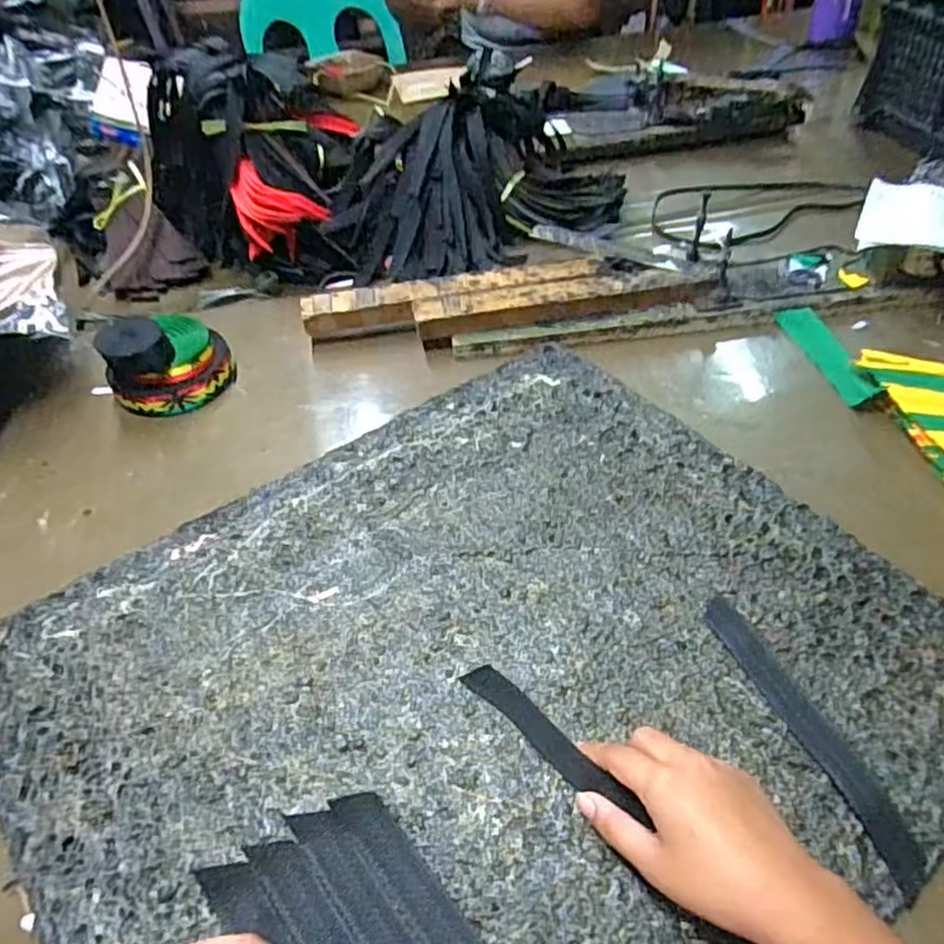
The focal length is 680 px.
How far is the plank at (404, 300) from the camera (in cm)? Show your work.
Opposite edges: (299, 313), (605, 273)
Actual span ≈ 33.2 cm
Span in pixels = √((605 - 299)² + (313 - 273)²) = 309 px
Depth = focal length · actual span / span in pixels = 680 · 33.2 / 309 = 73.1 cm
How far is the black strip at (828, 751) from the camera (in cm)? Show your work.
Opposite edges: (716, 596), (923, 884)
Actual span ≈ 22.7 cm
Span in pixels = √((923 - 716)² + (884 - 596)²) = 355 px
Depth = focal length · actual span / span in pixels = 680 · 22.7 / 355 = 43.5 cm
